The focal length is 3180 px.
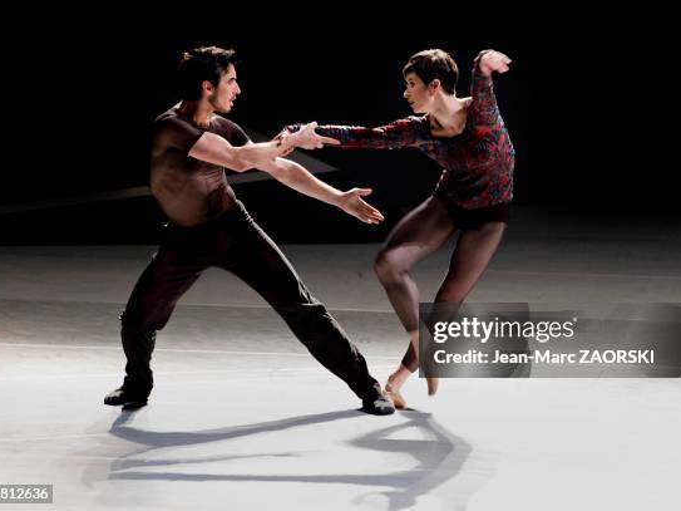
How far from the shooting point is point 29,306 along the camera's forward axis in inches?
840

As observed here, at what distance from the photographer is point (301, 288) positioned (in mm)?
14829

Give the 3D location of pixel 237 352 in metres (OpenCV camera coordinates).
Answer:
(-0.59, 0.55, 18.16)

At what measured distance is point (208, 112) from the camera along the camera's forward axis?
14557 millimetres

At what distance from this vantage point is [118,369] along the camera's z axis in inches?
673

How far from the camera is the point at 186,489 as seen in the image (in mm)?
12088

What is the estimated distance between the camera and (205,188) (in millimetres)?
14557

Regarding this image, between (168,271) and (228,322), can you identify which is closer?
(168,271)

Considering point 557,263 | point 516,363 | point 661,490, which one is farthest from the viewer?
point 557,263

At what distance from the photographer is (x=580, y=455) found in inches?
523

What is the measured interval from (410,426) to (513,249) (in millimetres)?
14121

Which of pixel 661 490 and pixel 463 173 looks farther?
pixel 463 173

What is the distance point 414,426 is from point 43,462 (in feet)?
7.27

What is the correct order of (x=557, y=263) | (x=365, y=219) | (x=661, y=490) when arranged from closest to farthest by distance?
(x=661, y=490), (x=365, y=219), (x=557, y=263)

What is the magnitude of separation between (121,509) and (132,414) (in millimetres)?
3400

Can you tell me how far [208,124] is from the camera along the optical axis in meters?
14.6

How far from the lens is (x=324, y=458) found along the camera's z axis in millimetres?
13102

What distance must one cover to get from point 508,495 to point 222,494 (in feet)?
3.52

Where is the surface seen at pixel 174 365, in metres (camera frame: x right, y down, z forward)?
(-0.90, 0.60, 17.30)

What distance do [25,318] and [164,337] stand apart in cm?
159

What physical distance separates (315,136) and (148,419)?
1509 mm

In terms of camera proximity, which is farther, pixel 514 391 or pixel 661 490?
pixel 514 391

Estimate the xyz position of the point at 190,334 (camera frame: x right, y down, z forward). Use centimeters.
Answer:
(-91, 48, 1928)
